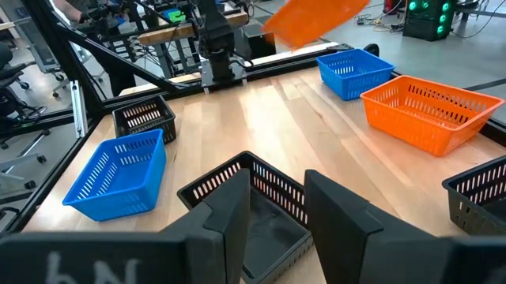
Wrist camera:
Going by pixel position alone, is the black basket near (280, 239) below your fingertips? yes
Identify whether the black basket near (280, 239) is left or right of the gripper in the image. right
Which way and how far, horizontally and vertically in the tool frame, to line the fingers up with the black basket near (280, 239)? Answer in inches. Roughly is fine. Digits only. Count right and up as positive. 1, -6
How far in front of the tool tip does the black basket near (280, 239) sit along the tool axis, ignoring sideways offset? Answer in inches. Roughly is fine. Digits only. 6
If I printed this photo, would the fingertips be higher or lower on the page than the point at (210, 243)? higher
